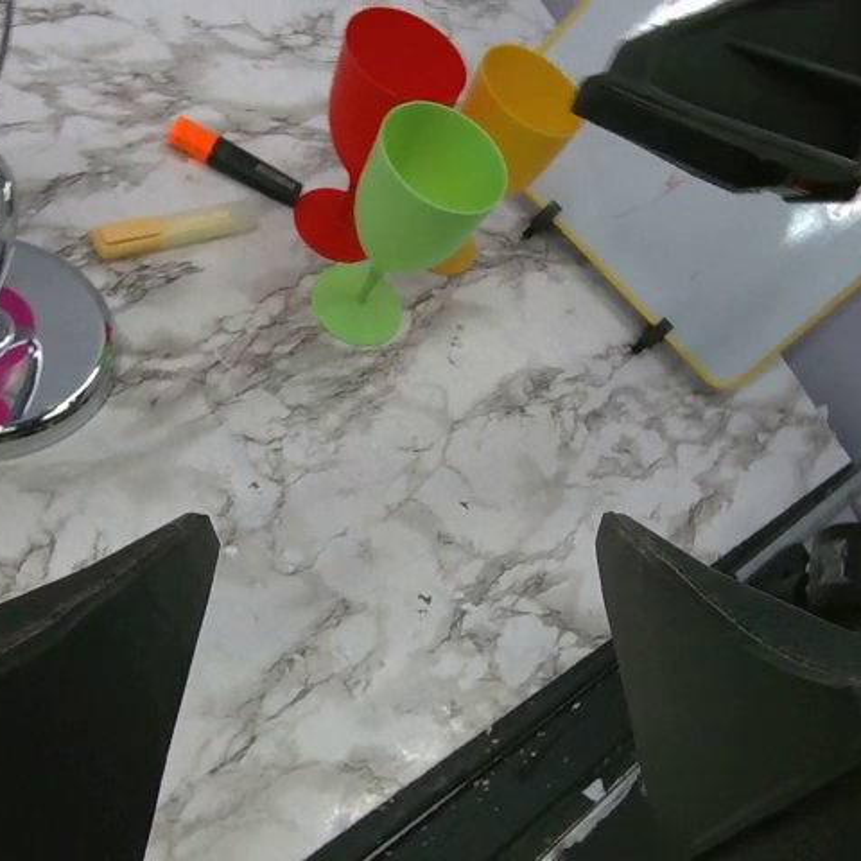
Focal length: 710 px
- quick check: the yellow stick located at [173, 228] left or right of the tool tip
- left
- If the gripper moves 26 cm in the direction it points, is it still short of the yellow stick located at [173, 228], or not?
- yes
